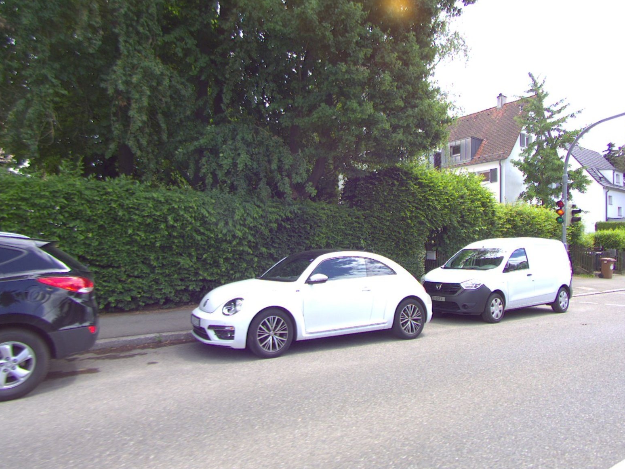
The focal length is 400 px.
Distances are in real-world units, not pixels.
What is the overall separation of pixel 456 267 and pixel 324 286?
4.16 metres

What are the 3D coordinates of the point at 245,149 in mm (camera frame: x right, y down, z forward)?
(-1638, -1990, 9717)

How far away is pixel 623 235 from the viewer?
22.5 meters

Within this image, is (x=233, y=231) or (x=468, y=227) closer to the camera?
(x=233, y=231)

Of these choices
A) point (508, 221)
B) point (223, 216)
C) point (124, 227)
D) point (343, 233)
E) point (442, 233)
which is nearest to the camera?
point (124, 227)

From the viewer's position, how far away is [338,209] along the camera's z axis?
1083cm

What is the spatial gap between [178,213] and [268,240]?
2259mm

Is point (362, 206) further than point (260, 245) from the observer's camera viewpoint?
Yes

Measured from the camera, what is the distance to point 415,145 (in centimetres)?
1151

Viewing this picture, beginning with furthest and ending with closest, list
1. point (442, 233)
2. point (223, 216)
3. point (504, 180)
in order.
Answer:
point (504, 180) → point (442, 233) → point (223, 216)

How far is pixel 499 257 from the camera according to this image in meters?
8.80

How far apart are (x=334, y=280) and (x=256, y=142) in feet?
17.2

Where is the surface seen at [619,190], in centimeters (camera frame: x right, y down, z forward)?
(3172, -441, 4178)

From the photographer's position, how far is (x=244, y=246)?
9151 millimetres

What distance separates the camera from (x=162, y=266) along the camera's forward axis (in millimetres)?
8319

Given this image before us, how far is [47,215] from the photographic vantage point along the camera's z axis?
7150mm

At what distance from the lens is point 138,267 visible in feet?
26.4

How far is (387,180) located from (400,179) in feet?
1.59

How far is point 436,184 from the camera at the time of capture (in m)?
12.6

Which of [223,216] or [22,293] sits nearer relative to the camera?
[22,293]

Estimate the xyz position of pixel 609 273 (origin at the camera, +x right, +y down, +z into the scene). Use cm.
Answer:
(1421, 181, 1933)

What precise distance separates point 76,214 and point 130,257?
1253 mm

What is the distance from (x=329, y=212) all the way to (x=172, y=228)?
13.6 ft
